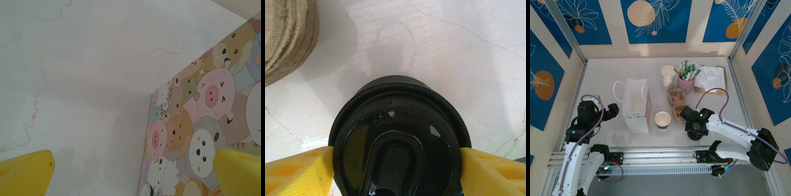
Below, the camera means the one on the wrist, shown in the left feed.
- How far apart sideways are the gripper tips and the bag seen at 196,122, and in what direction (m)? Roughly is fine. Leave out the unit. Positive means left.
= -0.07
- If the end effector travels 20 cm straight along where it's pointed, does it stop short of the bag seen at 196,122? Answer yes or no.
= no
